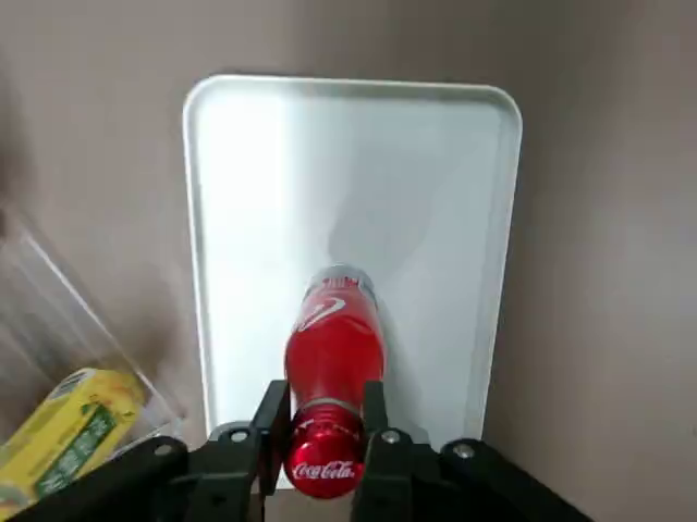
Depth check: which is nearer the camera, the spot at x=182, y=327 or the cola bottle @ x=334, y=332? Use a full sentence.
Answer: From the camera's viewpoint, the closer of the spot at x=182, y=327 and the cola bottle @ x=334, y=332 is the cola bottle @ x=334, y=332.
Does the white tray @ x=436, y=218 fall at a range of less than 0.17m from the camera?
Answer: no
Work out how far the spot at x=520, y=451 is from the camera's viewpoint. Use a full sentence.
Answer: From the look of it, the spot at x=520, y=451 is 0.446m from the camera.
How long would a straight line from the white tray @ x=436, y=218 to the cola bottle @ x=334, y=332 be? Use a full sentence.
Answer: The white tray @ x=436, y=218 and the cola bottle @ x=334, y=332 sit about 0.201m from each other.
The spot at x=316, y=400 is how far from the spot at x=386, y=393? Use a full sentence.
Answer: Measured point to point, the spot at x=386, y=393 and the spot at x=316, y=400 are 0.275m apart.
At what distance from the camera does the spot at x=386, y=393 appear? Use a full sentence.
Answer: Relative to the camera, the spot at x=386, y=393 sits at a depth of 0.417m.
